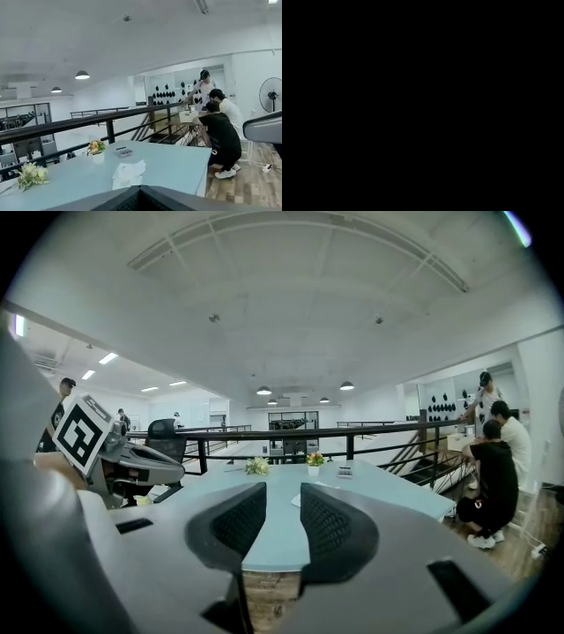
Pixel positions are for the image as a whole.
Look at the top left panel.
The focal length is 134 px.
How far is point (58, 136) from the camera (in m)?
6.407
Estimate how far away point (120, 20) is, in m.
3.227
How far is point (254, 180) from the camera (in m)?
1.317
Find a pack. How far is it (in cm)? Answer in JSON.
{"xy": [128, 175], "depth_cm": 52.0}
